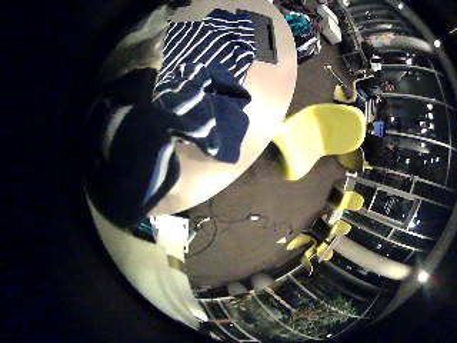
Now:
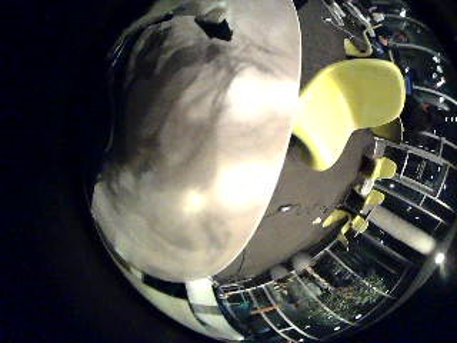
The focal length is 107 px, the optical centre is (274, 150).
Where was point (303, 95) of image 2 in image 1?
[287, 121]
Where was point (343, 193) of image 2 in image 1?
[310, 219]
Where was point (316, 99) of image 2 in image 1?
[297, 125]
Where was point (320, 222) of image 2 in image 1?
[285, 242]
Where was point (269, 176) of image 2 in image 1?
[272, 133]
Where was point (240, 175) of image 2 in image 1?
[265, 127]
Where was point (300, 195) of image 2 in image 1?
[270, 208]
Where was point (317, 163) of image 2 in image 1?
[289, 173]
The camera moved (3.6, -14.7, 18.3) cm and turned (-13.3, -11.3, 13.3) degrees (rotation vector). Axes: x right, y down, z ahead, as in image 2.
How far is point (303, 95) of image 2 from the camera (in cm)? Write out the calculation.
Same point in image 1: (287, 121)
Lens distortion: too large to triangulate
Depth by eye ≈ 42.9 cm
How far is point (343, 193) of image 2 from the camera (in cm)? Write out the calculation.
Same point in image 1: (310, 219)
Lens distortion: too large to triangulate
Depth by eye ≈ 193.5 cm
